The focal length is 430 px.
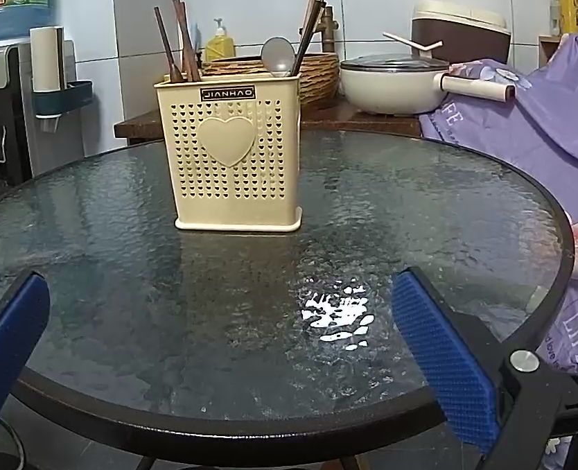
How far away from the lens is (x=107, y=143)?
1.164 metres

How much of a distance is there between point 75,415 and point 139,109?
3.727ft

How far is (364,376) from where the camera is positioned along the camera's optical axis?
253 mm

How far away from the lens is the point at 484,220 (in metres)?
0.443

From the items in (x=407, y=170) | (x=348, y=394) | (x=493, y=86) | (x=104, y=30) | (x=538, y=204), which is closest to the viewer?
(x=348, y=394)

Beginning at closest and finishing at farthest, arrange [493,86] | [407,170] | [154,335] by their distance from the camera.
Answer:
[154,335], [407,170], [493,86]

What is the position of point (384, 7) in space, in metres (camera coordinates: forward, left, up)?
(1.219, -0.336, 0.711)

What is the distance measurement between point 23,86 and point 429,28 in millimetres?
1096

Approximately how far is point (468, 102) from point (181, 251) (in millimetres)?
760

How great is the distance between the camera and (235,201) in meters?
0.433

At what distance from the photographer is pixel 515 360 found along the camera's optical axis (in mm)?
78

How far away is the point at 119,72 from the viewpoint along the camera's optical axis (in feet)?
3.483

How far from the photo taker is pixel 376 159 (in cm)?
68.4

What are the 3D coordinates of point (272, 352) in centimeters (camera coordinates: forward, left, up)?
(27.7, 0.9, -7.9)

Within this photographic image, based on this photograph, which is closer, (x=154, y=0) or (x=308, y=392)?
(x=308, y=392)

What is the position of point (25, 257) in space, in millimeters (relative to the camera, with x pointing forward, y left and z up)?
(379, 266, -34)

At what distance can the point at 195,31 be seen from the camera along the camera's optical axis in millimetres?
1336

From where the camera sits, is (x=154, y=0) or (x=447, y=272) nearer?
(x=447, y=272)

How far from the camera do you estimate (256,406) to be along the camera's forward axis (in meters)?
0.233

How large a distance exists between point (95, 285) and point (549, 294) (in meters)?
0.382

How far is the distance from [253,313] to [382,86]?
2.484ft

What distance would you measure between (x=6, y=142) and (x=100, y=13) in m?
0.453

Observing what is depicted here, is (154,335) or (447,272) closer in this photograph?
(154,335)
